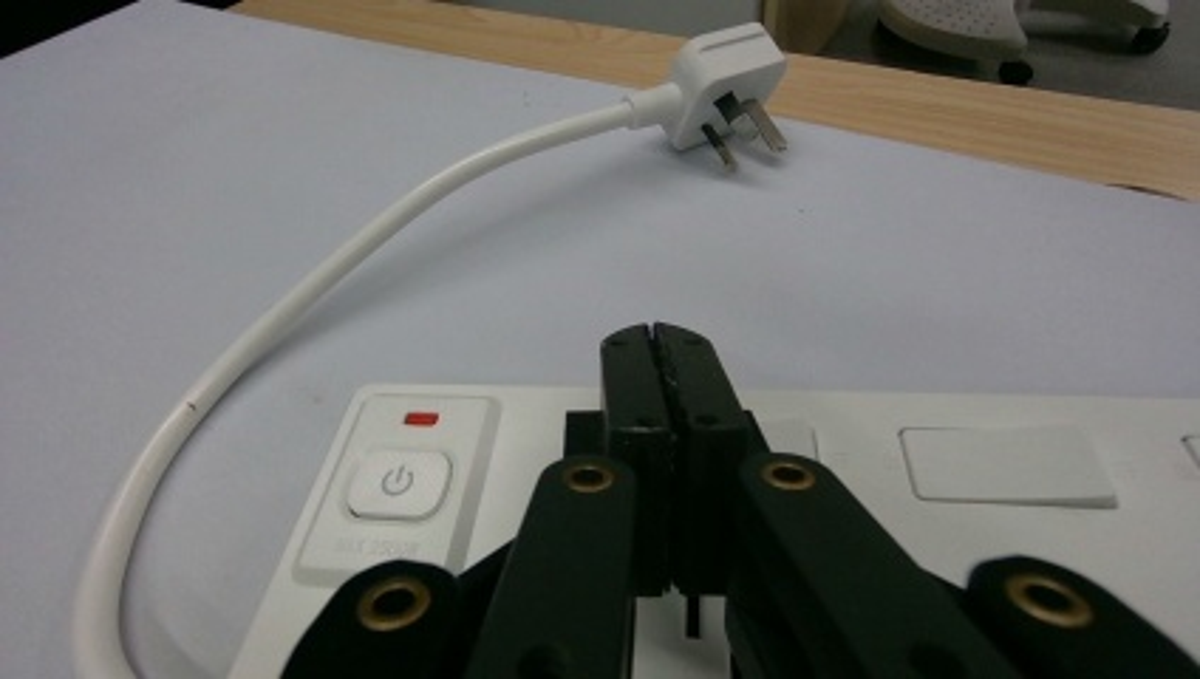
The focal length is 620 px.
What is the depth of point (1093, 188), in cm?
18.2
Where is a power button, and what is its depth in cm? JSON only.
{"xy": [397, 482], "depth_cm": 10.9}
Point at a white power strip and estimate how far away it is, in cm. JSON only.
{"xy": [989, 468], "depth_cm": 10.0}
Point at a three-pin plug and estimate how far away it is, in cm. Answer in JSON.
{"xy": [725, 86], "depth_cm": 18.9}
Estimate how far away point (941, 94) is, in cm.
26.6
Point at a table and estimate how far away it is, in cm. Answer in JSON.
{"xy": [213, 157], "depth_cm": 25.4}
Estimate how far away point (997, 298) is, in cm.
15.7
